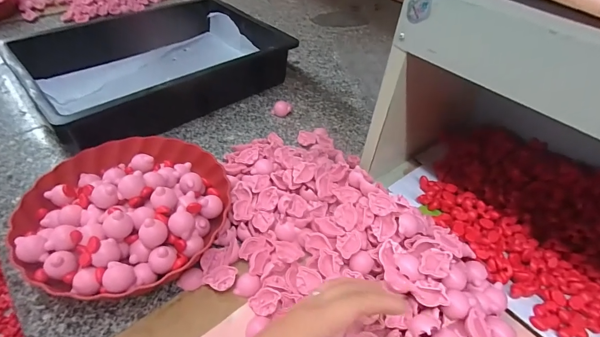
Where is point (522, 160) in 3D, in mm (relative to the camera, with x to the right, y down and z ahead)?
(334, -12, 517)

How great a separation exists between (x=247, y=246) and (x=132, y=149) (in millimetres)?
229

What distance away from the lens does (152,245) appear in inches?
14.14

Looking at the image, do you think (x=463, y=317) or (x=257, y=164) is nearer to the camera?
(x=463, y=317)

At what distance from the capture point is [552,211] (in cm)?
46.5

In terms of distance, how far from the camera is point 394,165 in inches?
20.32

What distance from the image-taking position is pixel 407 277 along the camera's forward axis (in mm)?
347

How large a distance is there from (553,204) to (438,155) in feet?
0.55

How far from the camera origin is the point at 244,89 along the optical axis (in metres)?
0.66

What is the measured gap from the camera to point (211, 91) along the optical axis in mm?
602

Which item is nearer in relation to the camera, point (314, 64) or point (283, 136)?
point (283, 136)

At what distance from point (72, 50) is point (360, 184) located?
2.161ft

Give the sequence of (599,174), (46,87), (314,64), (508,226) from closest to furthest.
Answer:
(508,226), (599,174), (46,87), (314,64)

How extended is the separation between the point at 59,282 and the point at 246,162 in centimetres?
25.9

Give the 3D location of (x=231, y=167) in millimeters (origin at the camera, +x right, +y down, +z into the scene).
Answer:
(-100, -1, 495)

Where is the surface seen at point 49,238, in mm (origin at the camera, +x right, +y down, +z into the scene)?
(-262, 74, 352)

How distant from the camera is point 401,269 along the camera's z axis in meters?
0.35

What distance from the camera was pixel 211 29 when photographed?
0.82 metres

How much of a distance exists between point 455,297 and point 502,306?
2.54 inches

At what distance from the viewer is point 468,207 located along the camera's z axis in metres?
0.46

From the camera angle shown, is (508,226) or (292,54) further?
(292,54)

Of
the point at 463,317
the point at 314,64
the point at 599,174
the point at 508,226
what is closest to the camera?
the point at 463,317

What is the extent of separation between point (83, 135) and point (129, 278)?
255mm
